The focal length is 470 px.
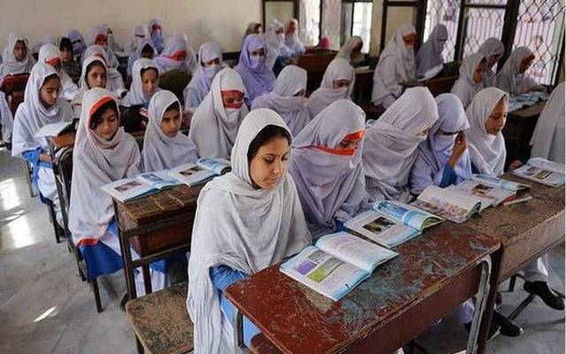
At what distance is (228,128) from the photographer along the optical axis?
129 inches

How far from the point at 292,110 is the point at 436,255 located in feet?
8.83

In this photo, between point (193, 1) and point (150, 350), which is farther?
point (193, 1)

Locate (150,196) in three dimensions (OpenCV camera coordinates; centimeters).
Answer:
(-60, 9, 210)

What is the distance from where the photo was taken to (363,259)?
4.67 feet

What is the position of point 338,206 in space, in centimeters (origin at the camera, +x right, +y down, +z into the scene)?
(25, 14, 214)

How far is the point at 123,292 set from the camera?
2.87m

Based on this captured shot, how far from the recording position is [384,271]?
4.72 feet

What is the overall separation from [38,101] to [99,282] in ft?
5.58

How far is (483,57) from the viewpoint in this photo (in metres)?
4.84

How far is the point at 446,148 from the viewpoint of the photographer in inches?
101

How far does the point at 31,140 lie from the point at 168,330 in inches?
101

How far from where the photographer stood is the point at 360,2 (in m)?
7.43

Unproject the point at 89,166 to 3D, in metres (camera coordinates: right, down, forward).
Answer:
(-1.04, -0.05, 2.52)

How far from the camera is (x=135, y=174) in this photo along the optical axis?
108 inches

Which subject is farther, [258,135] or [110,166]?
[110,166]

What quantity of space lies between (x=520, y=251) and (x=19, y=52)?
654cm

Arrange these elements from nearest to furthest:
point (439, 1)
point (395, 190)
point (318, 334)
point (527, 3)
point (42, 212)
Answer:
point (318, 334)
point (395, 190)
point (42, 212)
point (527, 3)
point (439, 1)

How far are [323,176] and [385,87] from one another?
391 centimetres

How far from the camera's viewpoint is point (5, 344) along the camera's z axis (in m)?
2.45

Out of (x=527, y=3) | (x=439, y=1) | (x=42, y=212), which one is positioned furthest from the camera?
(x=439, y=1)

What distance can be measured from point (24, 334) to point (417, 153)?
235 centimetres

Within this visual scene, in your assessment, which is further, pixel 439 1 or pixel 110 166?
pixel 439 1
